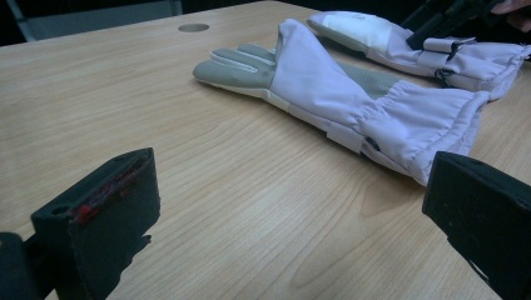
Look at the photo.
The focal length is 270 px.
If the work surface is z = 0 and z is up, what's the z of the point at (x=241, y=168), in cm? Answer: It's 0.0cm up.
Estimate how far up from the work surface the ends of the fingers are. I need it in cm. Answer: I'd estimate 5.1cm.
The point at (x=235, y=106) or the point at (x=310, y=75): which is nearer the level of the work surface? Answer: The point at (x=235, y=106) is lower.
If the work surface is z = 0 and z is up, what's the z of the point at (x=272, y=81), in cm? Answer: It's 2.7cm up.
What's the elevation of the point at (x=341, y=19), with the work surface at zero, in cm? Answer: It's 3.7cm up.
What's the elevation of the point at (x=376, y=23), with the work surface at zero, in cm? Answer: Its height is 3.7cm.
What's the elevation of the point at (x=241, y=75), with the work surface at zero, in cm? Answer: Its height is 2.3cm.
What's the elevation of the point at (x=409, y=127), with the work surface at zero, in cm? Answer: It's 2.9cm up.
